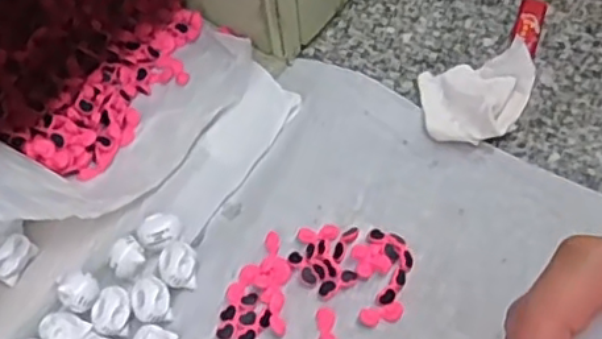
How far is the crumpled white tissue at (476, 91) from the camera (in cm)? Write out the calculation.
Edge pixels: (422, 117), (535, 77)
Physical size ≈ 7.9 cm
Size in the image = √((535 - 422)² + (117 - 77)²) = 120 px
Focal length ≈ 740 px
Distance from the camera = focal length · physical size / size in the image = 740 · 7.9 / 120 = 48.7 cm
